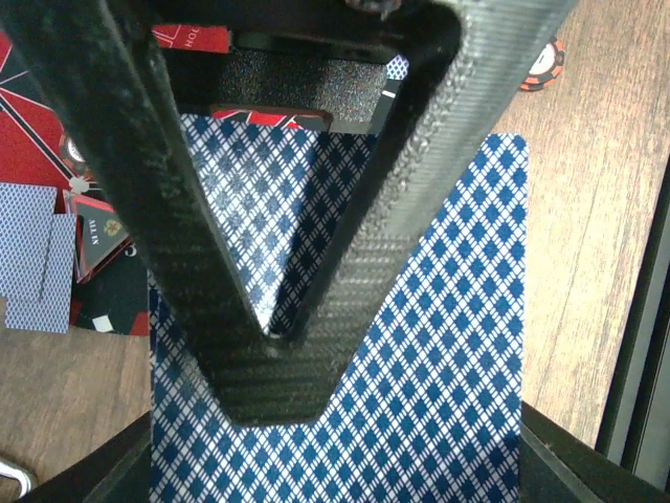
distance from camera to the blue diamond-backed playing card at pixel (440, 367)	7 centimetres
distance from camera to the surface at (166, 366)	6 centimetres
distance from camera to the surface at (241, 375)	6 centimetres
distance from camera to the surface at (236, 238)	6 centimetres
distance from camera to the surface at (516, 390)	7 centimetres
